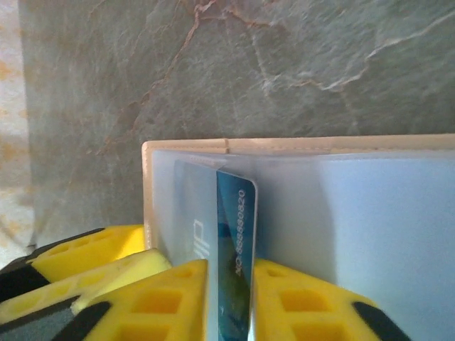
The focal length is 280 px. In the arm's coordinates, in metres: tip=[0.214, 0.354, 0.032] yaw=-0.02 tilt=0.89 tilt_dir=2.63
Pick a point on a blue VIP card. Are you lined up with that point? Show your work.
Blue VIP card: at (215, 207)
Where the gripper would land if it went straight down: (231, 272)
Error right in the image ≈ -0.011 m
Error up in the image ≈ 0.021 m
Image right, in the arm's axes = (cos(yaw), sin(yaw)) = (cos(-0.02), sin(-0.02)) = (1.000, -0.020)
Image up, in the arm's axes = (-sin(yaw), cos(yaw)) = (0.020, 1.000)
Move = error right × image right + error up × image up = -0.011 × (1.000, -0.020) + 0.021 × (0.020, 1.000) = (-0.011, 0.021) m
Target = tip + move = (0.214, 0.354) + (-0.011, 0.021) = (0.203, 0.375) m
Length of the move = √((-0.011)² + 0.021²) = 0.024 m
Lined up (within 0.02 m)? 0.024 ≥ 0.02, so no
